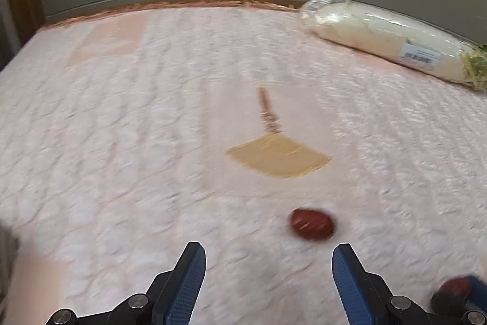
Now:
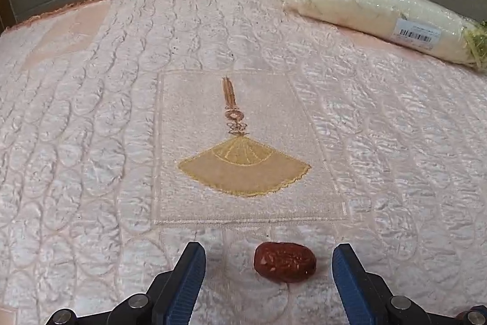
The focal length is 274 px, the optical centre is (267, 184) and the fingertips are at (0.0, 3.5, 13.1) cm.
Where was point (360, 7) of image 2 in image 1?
[371, 33]
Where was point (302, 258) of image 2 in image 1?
[326, 219]
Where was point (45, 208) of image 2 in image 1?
[106, 179]
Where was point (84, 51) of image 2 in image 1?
[131, 54]
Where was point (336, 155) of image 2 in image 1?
[349, 151]
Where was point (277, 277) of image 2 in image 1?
[306, 234]
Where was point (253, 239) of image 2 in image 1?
[287, 208]
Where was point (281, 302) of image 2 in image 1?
[310, 254]
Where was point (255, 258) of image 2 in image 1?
[289, 219]
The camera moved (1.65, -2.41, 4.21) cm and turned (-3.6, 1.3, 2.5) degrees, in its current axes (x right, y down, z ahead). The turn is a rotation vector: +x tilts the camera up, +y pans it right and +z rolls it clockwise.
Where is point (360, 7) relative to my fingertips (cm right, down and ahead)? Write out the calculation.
In image 1: (371, 33)
Lens distortion: too large to triangulate
Depth by eye ≈ 23.5 cm
Right of the camera ≈ 9.9 cm
Down from the camera ≈ -18.8 cm
Offset = (right, down, depth) - fingertips = (9.9, -18.8, 23.5) - (0.0, 3.5, 13.1) = (9.9, -22.3, 10.4) cm
Would closing now pinch that exact spot? no
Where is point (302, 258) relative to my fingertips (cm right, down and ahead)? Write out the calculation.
In image 1: (326, 219)
Lens distortion: small
Corrected for the turn = (326, 219) rotated by (3.6, -1.3, -2.5) degrees = (320, 199)
Disparity in y = 199 - 258 = -59 px
Pixels from centre = 199 - 184 = 15 px
Depth = (focal length · move down - pixels from centre · move ahead) / disparity = (274 · (-2.41) - 15 · 4.21) / (-59) = (-660.34 - 63.15) / (-59) = -723.49 / (-59) = 12.3 cm
Right of the camera = (x - centre x) · depth / focal length = (302 - 267) · 12.3 / 274 = 1.6 cm
Down from the camera = (y - centre y) · depth / focal length = (258 - 184) · 12.3 / 274 = 3.3 cm
Offset = (right, down, depth) - fingertips = (1.6, 3.3, 12.3) - (0.0, 3.5, 13.1) = (1.6, -0.2, -0.8) cm
Would closing now pinch that exact spot? yes
